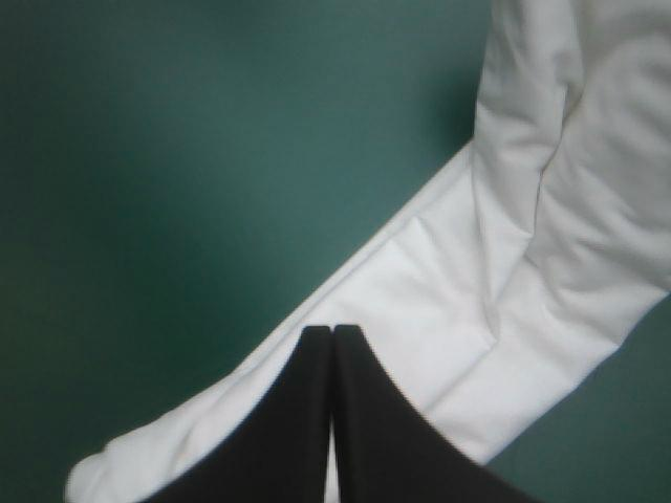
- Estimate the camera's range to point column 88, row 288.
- 32.1 centimetres
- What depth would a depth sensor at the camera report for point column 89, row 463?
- 29.5 centimetres
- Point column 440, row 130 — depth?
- 31.9 centimetres
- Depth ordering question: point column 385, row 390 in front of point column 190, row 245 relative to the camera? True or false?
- true
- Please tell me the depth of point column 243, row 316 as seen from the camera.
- 30.7 centimetres
